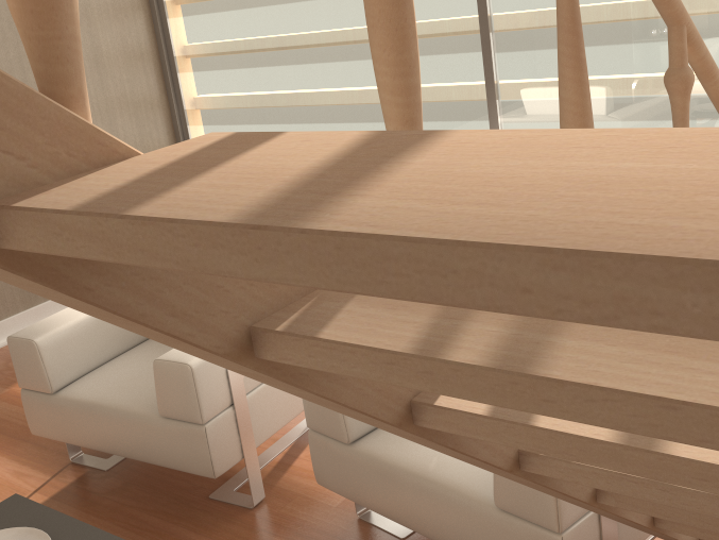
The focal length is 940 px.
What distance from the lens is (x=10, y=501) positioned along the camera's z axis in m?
2.72

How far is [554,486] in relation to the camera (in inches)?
51.9

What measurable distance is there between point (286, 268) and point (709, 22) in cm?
361

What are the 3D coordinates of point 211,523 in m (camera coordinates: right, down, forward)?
(-0.47, 0.81, 3.02)

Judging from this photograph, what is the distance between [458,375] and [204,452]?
2.31 meters

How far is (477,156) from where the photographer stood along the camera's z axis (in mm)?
526

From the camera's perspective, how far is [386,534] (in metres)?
2.84

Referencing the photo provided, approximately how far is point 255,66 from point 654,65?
2235 millimetres

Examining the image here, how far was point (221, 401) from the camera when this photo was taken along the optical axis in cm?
290

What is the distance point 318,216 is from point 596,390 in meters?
0.26

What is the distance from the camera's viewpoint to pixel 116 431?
308cm

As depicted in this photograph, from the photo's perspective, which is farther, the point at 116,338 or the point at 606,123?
the point at 606,123

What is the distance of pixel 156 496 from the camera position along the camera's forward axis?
3221mm

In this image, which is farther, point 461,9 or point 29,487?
point 461,9

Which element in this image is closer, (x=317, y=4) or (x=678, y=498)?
(x=678, y=498)

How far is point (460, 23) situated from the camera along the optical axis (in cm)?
431

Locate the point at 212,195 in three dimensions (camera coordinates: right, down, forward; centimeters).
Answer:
(-8, -4, 53)

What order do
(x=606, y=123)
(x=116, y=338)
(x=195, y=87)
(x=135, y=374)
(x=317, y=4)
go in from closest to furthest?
(x=135, y=374) < (x=116, y=338) < (x=606, y=123) < (x=317, y=4) < (x=195, y=87)

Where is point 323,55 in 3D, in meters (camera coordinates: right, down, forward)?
(-0.19, -1.11, 4.85)

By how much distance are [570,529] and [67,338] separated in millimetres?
1906

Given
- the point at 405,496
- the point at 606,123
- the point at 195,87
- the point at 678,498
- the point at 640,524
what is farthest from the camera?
the point at 195,87

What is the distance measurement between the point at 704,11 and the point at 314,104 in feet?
6.80

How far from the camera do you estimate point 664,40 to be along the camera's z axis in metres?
3.77
